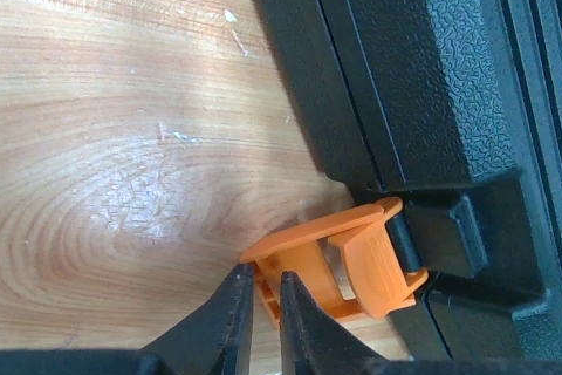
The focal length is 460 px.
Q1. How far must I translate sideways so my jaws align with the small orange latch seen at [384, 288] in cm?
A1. 4 right

